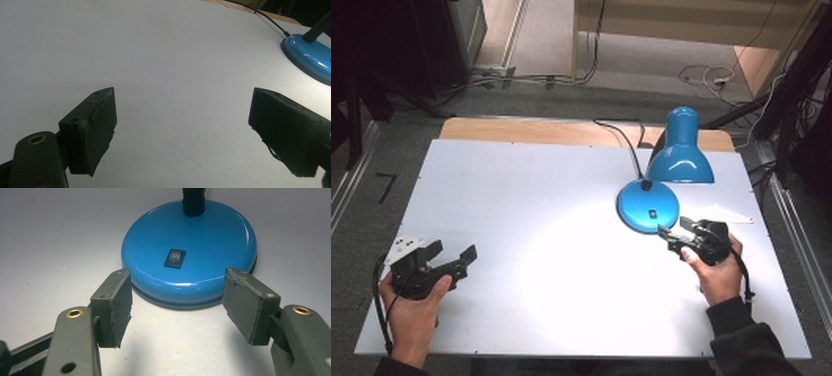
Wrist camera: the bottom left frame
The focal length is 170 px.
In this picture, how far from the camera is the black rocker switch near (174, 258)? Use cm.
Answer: 15.2 centimetres
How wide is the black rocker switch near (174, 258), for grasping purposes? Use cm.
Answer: 1.4 centimetres
